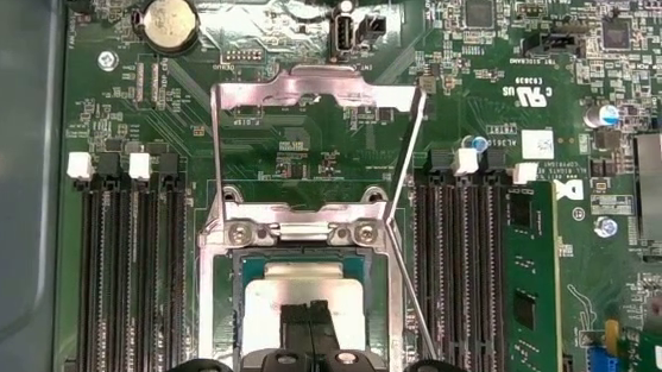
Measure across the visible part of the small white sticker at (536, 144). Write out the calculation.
Actual size ~ 1.3 cm
Opposite edges: (522, 144), (553, 144)
Size in pixels = 553 - 522 = 31 px
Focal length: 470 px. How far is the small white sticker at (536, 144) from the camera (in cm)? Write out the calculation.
Depth = focal length * actual size / size in pixels = 470 * 1.3 / 31 = 19.7 cm
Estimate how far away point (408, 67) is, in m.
0.186
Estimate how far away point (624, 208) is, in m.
0.186
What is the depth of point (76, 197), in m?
0.172
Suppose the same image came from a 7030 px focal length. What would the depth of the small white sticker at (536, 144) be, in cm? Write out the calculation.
Depth = focal length * actual size / size in pixels = 7030 * 1.3 / 31 = 294.8 cm
